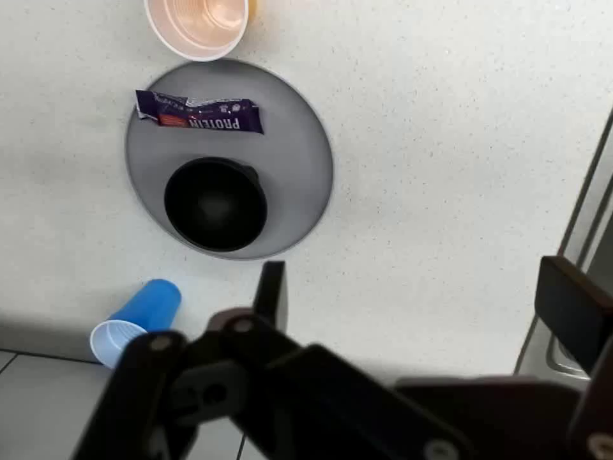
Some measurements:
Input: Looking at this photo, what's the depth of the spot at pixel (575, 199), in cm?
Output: 56.6
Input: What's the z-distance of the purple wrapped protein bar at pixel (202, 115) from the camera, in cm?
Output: 54.3
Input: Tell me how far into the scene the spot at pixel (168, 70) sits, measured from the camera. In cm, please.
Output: 54.3
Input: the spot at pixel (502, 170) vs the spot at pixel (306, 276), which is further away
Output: spot at pixel (306, 276)
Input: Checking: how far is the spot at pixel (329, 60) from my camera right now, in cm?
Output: 52.8
